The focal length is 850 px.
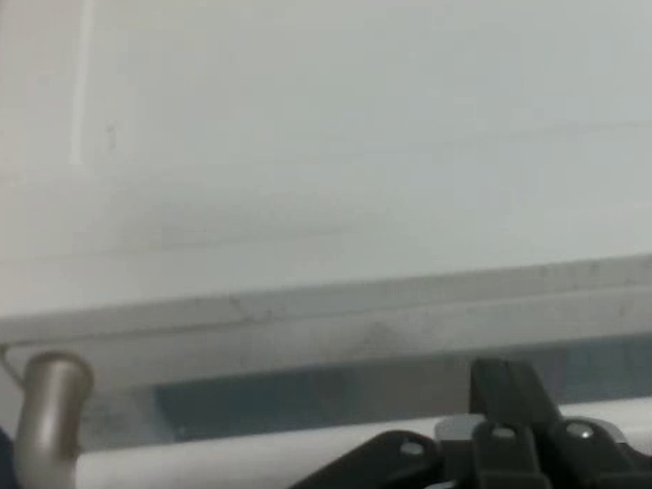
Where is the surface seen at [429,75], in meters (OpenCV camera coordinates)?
(0.039, -0.063, 0.317)

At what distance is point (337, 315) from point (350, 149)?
6.1 cm

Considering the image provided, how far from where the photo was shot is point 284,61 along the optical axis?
32.8cm

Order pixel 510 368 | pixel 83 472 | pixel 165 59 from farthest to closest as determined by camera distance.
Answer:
pixel 165 59, pixel 83 472, pixel 510 368

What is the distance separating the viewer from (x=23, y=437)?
26.5cm

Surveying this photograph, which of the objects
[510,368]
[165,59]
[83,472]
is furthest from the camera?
[165,59]

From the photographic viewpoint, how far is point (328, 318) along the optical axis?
281 mm

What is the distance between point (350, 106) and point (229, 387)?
0.364 ft

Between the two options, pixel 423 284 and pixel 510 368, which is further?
pixel 423 284

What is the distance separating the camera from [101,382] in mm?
297

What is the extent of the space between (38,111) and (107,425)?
4.67 inches

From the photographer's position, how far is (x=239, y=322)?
279 mm

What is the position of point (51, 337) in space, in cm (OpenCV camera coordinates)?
(-8.7, 3.0, 27.7)

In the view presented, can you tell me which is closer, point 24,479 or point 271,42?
point 24,479

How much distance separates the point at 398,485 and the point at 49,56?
268mm

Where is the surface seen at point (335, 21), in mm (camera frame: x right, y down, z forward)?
(4, -88, 338)

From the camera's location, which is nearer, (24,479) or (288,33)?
(24,479)

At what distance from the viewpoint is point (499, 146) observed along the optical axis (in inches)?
11.60

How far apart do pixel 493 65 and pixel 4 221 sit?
0.596 feet

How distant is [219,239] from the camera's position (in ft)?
0.923

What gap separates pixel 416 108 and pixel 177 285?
0.108m

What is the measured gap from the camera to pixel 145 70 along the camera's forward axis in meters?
0.331

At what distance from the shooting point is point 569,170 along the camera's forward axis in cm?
28.6
